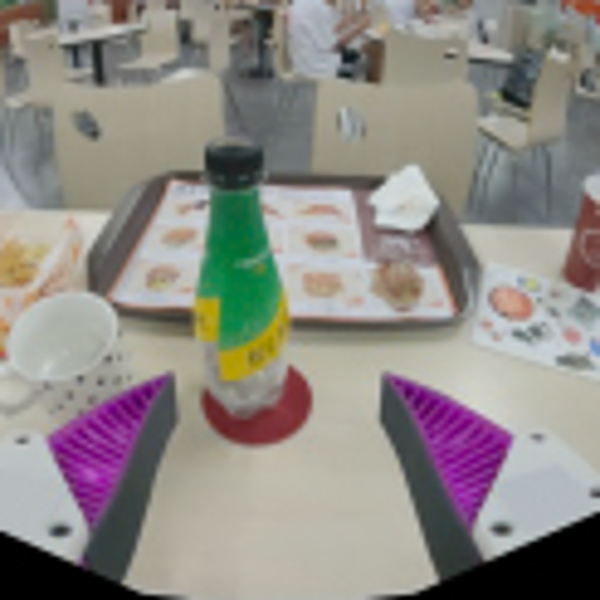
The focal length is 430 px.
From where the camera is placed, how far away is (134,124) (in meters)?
0.696

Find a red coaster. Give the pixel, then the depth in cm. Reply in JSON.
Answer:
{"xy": [256, 412], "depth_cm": 32.4}

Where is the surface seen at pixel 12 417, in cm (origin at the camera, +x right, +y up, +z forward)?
(-24.4, -11.5, 29.8)

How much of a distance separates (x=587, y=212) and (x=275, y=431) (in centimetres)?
41.5

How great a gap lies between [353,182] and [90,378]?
0.468 metres

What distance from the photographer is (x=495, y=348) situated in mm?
391

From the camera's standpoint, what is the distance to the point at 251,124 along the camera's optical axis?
2.616 metres

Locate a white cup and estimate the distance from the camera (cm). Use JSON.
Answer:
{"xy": [75, 339], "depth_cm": 32.1}

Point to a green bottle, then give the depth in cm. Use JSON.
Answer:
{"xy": [246, 304], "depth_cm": 23.4}

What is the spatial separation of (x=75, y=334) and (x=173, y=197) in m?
0.304

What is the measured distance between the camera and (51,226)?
19.64 inches

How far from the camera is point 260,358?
0.851ft

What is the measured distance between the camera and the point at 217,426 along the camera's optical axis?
0.323 meters

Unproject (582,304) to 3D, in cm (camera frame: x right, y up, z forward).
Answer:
(34.3, -2.3, 43.5)

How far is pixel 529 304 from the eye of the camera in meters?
0.438

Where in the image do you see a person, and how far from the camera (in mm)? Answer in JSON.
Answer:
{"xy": [314, 31], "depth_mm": 1945}

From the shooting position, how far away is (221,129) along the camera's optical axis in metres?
0.723

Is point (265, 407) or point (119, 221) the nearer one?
point (265, 407)

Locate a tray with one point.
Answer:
[285, 251]

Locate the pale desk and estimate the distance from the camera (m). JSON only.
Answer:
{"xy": [270, 519], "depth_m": 0.269}

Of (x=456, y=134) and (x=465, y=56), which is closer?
(x=456, y=134)

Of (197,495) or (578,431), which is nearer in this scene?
(197,495)

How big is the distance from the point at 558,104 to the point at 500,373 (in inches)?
77.16
